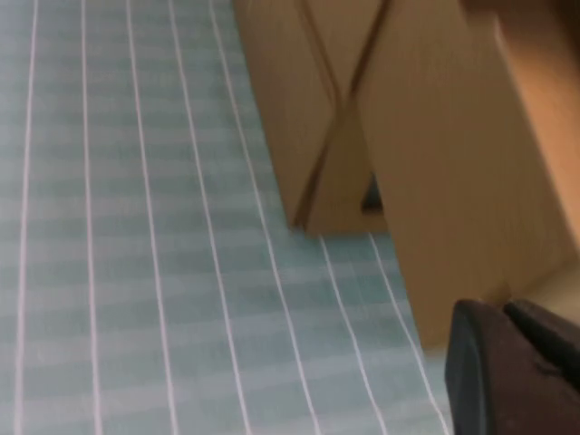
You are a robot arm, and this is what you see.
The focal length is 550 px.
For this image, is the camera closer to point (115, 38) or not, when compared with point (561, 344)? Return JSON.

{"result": false}

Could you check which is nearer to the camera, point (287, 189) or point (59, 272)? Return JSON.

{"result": "point (59, 272)"}

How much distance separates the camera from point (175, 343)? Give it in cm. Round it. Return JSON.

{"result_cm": 40}

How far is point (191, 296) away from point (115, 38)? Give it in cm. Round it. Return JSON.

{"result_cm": 32}

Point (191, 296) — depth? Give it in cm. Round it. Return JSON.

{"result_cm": 43}

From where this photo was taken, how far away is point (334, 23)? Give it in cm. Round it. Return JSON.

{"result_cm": 39}

